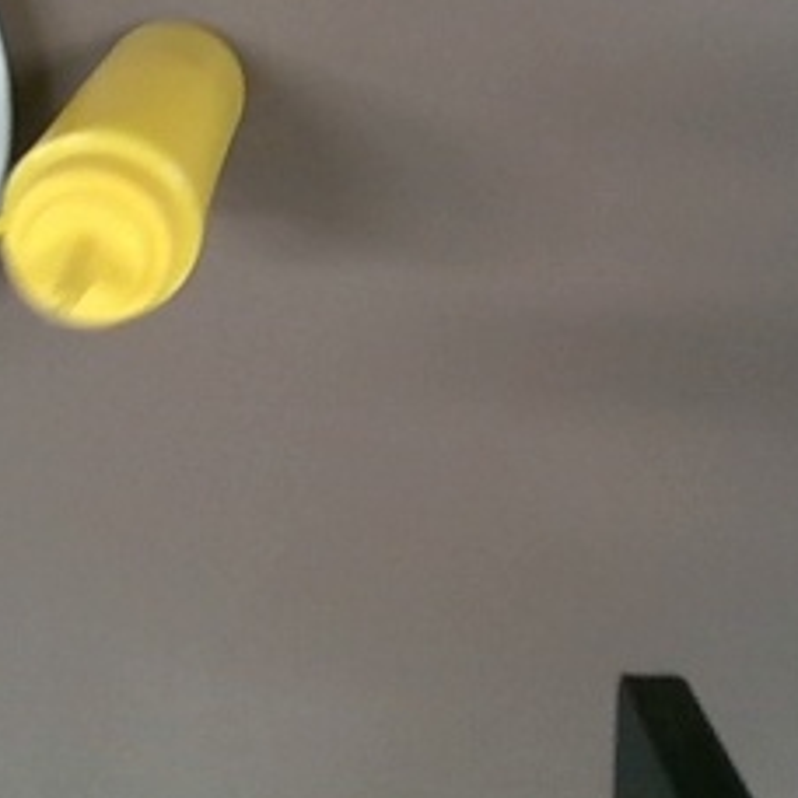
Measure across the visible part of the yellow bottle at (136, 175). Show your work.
Actual span ≈ 4.2 cm
Opposite edges: (36, 146), (207, 197)
Apparent span = sqrt((207 - 36)^2 + (197 - 146)^2) = 178 px
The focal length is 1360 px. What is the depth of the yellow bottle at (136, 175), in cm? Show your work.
Depth = focal length * actual span / apparent span = 1360 * 4.2 / 178 = 32.1 cm
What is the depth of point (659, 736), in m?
0.131
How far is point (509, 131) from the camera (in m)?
0.445
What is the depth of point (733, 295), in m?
0.461
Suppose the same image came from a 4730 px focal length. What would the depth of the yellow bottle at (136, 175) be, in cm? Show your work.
Depth = focal length * actual span / apparent span = 4730 * 4.2 / 178 = 111.6 cm
